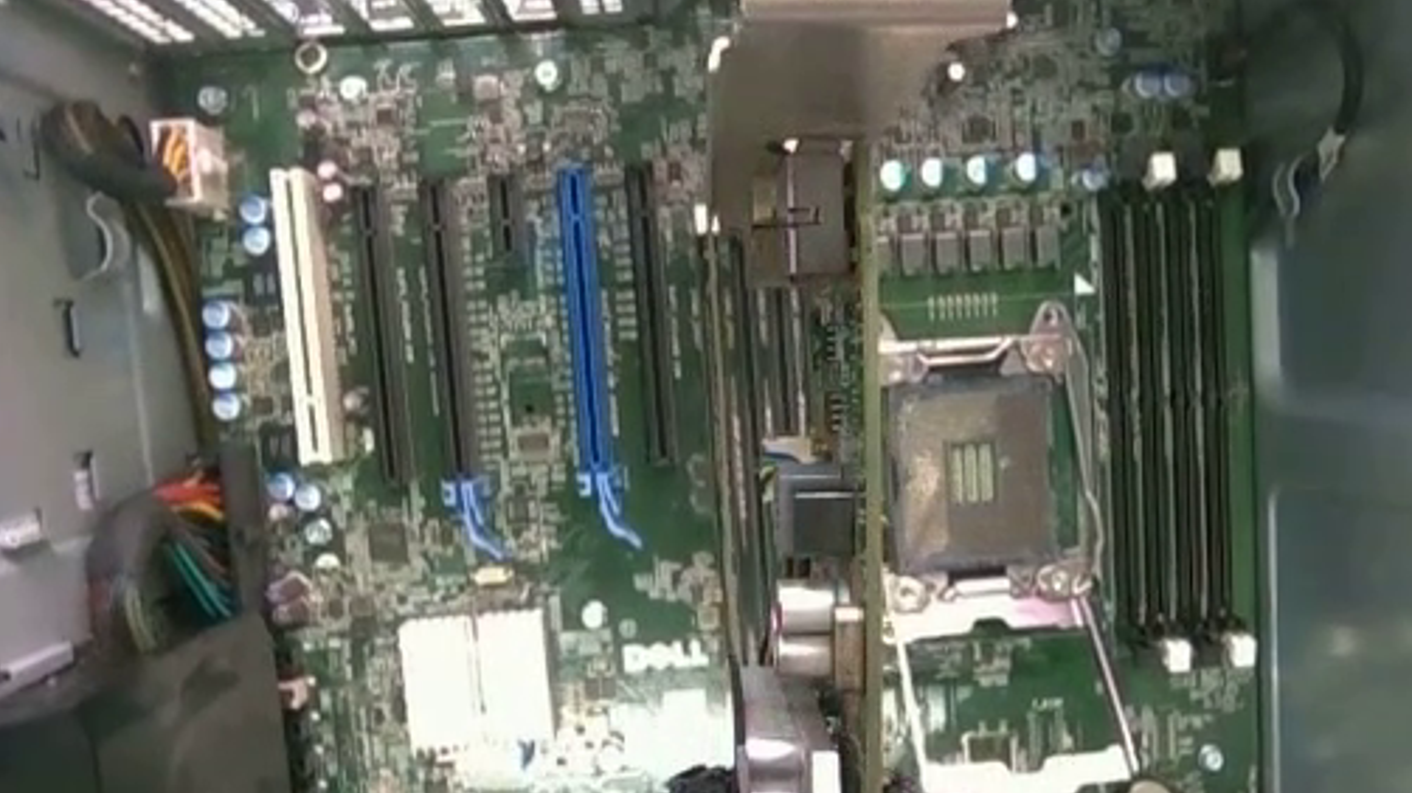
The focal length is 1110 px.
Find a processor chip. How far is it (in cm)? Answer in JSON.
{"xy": [971, 434], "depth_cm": 34.0}
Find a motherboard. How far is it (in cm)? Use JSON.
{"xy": [471, 299], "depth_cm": 33.3}
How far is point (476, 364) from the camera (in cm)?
33.4
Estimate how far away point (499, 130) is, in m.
0.329
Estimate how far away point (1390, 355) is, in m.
0.276
